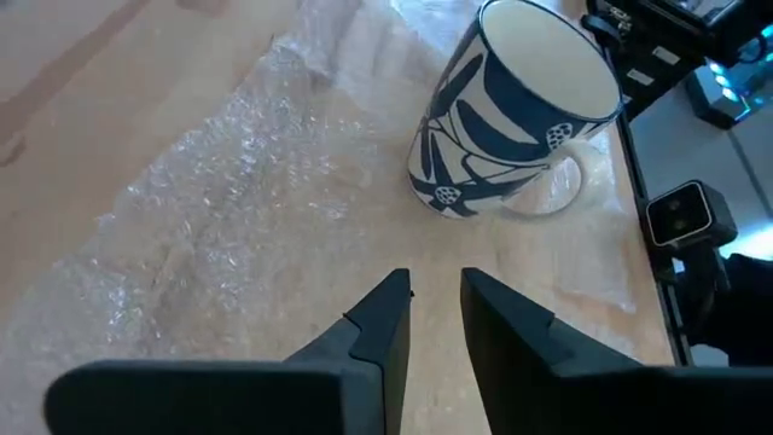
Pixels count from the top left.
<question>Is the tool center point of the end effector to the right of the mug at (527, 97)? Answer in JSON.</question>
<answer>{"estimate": false}</answer>
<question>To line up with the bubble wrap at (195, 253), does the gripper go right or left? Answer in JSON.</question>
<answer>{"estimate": "left"}</answer>
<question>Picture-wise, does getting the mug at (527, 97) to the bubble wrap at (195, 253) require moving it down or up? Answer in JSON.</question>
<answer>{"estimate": "down"}</answer>
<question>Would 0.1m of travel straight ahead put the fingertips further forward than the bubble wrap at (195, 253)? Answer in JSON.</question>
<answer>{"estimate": true}</answer>
